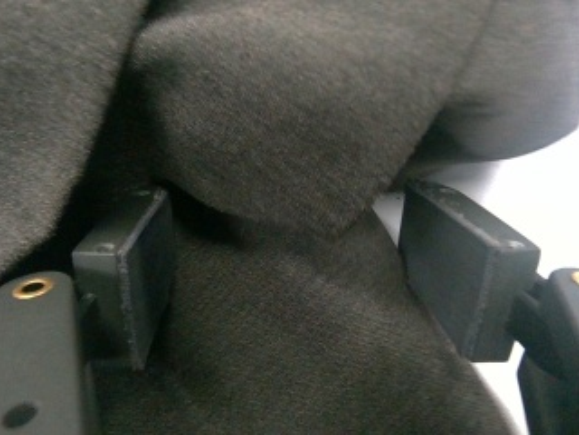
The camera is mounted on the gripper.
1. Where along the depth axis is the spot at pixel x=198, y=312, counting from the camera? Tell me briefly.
The distance from the camera to the spot at pixel x=198, y=312 is 99mm.
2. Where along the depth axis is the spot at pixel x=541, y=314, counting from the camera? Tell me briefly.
The distance from the camera to the spot at pixel x=541, y=314 is 71mm.
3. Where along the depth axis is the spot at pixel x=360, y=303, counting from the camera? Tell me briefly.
The distance from the camera to the spot at pixel x=360, y=303 is 101mm.
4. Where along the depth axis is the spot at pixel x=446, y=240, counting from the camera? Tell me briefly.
The distance from the camera to the spot at pixel x=446, y=240 is 90mm.
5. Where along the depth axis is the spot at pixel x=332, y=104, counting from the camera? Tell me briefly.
The distance from the camera to the spot at pixel x=332, y=104 is 96mm.
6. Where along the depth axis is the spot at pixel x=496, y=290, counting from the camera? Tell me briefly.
The distance from the camera to the spot at pixel x=496, y=290 is 78mm.
